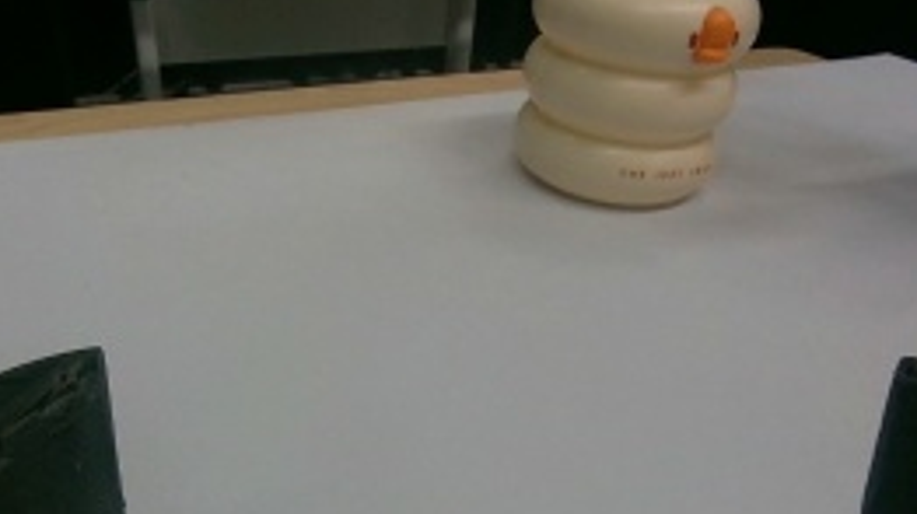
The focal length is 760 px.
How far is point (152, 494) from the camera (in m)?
0.208
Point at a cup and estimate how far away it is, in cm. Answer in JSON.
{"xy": [649, 19], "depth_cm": 31.6}
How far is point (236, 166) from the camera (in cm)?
37.9
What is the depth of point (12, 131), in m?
0.438
